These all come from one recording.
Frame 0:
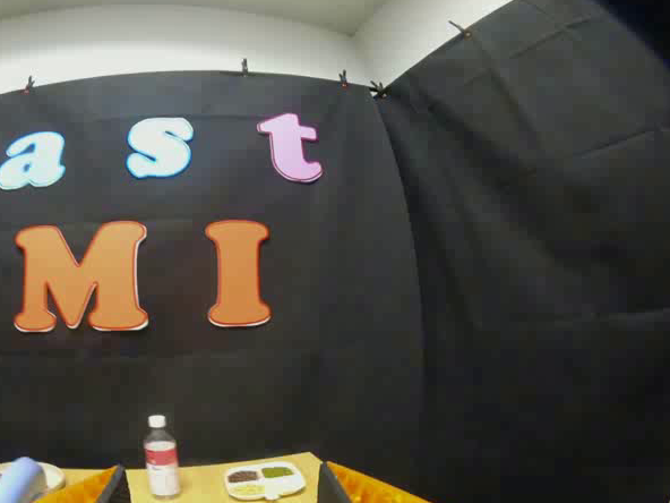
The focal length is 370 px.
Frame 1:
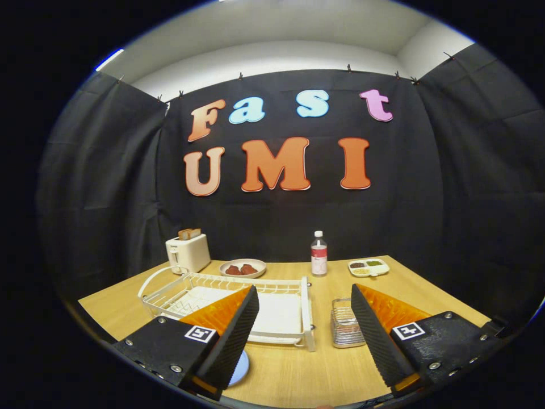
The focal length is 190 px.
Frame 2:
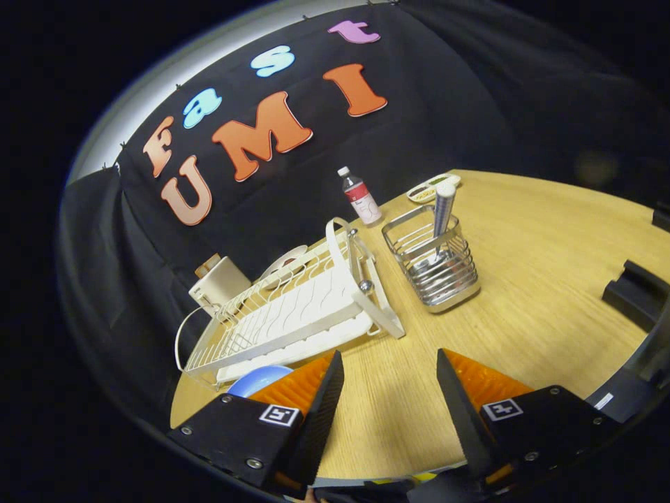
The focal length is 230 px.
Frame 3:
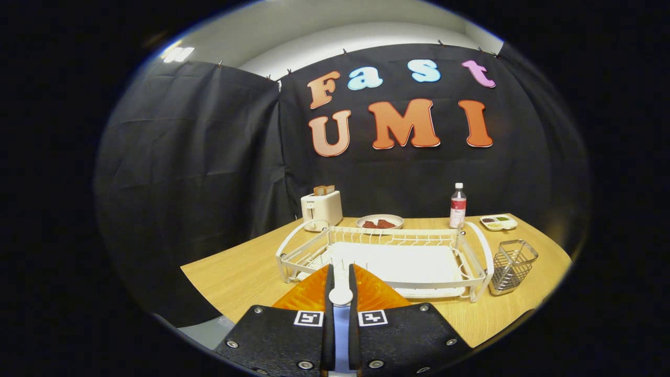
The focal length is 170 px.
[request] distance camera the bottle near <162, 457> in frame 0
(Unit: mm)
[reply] Around 477 mm.
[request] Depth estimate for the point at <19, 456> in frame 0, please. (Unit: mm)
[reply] Around 519 mm.
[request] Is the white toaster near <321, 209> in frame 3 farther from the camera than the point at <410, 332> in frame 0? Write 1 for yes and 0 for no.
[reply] 0
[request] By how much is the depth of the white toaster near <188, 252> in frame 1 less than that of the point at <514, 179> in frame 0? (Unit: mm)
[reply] 134 mm.
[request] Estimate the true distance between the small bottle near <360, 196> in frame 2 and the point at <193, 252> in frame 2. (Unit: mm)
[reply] Around 880 mm.
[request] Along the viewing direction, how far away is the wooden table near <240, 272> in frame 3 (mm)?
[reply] Around 365 mm.
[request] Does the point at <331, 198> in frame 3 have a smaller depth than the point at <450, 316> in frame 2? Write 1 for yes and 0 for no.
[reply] 0
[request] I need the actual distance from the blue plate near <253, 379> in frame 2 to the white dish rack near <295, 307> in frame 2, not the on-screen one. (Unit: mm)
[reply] Around 195 mm.
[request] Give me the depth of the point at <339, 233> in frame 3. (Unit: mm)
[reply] Around 648 mm.
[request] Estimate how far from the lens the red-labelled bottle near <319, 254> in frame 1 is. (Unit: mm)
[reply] Around 611 mm.
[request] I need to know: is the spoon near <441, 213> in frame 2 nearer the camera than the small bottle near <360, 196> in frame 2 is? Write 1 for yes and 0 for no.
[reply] 1
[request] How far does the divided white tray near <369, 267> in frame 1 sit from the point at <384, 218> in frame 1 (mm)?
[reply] Around 328 mm.
